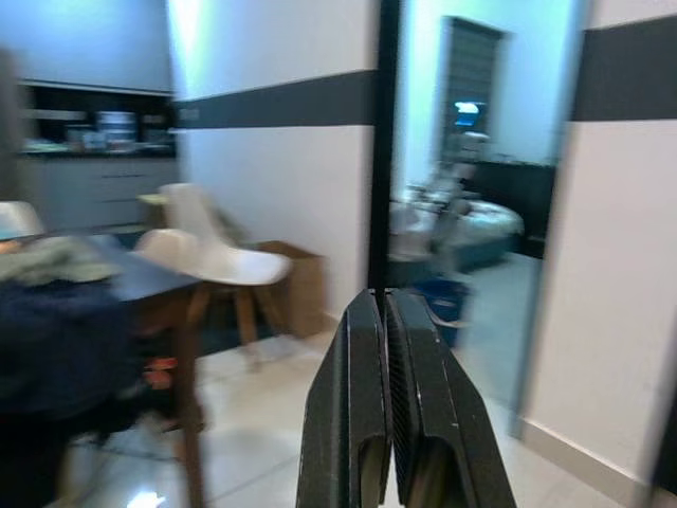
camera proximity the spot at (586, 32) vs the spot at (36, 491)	the spot at (36, 491)
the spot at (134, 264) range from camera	92.3 cm
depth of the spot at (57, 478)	80.8 cm
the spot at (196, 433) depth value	91.2 cm
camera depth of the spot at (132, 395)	84.4 cm
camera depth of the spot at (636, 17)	92.6 cm
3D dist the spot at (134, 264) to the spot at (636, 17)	122.2 cm
